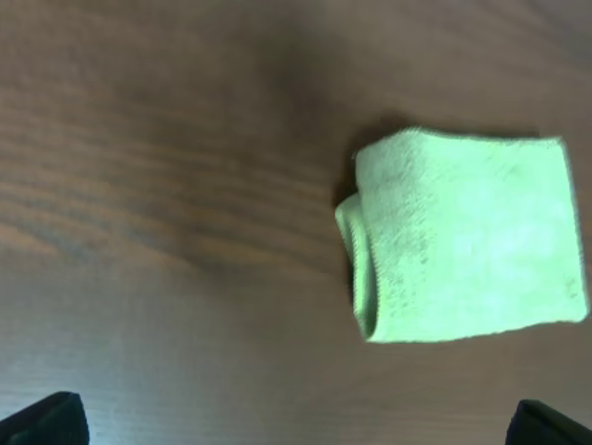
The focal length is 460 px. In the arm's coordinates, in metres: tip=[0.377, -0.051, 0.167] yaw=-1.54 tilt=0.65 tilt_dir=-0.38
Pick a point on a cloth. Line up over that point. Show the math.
Cloth: at (457, 218)
Where the gripper would land: (200, 353)
Error right in the picture ≈ 0.140 m
Error up in the picture ≈ 0.079 m
Picture right, in the arm's axes = (cos(yaw), sin(yaw)) = (cos(-1.54), sin(-1.54)) = (0.031, -1.000)
Picture up, in the arm's axes = (-sin(yaw), cos(yaw)) = (1.000, 0.031)
Move = error right · picture right + error up · picture up = 0.140 · (0.031, -1.000) + 0.079 · (1.000, 0.031) = (0.083, -0.138) m
Goal = tip + move = (0.377, -0.051) + (0.083, -0.138) = (0.460, -0.189) m
Length of the move = √(0.083² + (-0.138)²) = 0.161 m
Lined up to begin with (within 0.02 m)? 0.161 ≥ 0.02, so no
